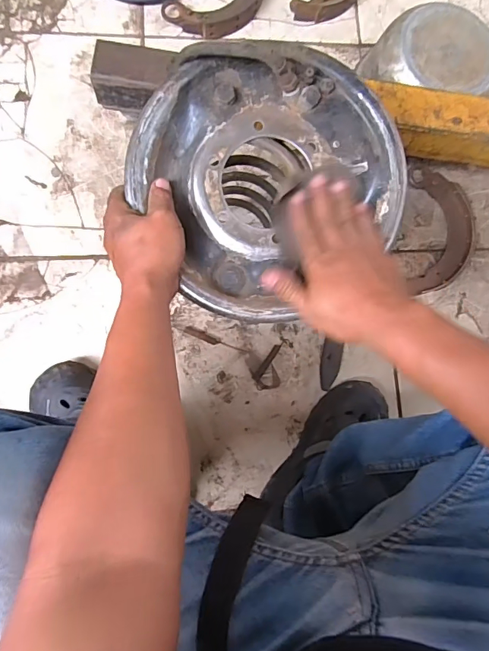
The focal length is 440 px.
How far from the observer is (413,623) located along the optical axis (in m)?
0.354

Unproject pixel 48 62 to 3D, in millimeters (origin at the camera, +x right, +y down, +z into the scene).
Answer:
(-333, -448, 728)

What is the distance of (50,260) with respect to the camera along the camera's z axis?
70.0 centimetres

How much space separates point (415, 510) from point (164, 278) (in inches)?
11.77

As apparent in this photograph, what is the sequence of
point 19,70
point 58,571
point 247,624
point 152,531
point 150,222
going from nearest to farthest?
1. point 58,571
2. point 152,531
3. point 247,624
4. point 150,222
5. point 19,70

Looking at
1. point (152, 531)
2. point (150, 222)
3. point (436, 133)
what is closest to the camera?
point (152, 531)

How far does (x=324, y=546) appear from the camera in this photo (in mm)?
406

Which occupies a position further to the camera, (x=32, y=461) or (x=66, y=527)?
(x=32, y=461)

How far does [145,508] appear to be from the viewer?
10.36 inches

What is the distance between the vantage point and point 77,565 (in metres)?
0.237

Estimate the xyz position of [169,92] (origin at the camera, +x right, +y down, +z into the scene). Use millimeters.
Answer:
(-72, -225, 414)

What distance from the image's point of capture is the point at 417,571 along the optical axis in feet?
1.207

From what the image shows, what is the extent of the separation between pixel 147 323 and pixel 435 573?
0.306 m

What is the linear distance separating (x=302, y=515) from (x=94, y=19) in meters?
0.858

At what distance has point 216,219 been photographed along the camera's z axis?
43.3 centimetres

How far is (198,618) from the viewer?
311 mm

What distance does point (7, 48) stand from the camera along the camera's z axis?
2.378 ft

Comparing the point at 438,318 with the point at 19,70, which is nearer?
the point at 438,318

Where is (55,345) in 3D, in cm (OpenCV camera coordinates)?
(-29.7, 3.0, 69.5)

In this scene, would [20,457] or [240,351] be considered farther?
[240,351]

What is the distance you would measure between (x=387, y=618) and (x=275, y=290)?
27.6 cm

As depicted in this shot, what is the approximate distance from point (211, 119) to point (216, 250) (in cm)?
12.9

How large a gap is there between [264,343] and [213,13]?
57.5 cm
